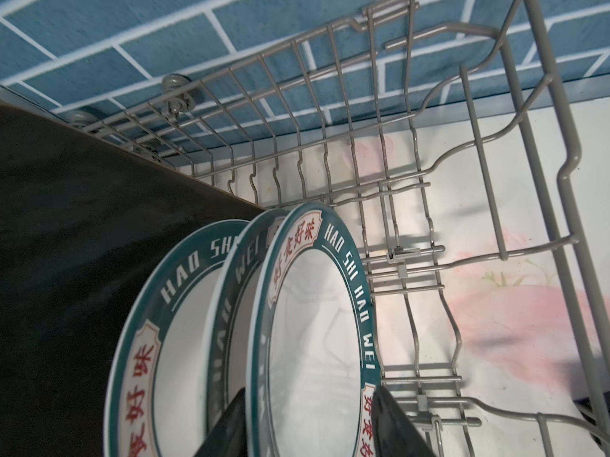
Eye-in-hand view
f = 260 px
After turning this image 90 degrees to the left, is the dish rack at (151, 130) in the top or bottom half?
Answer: bottom
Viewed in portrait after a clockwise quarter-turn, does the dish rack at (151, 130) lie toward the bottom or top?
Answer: top
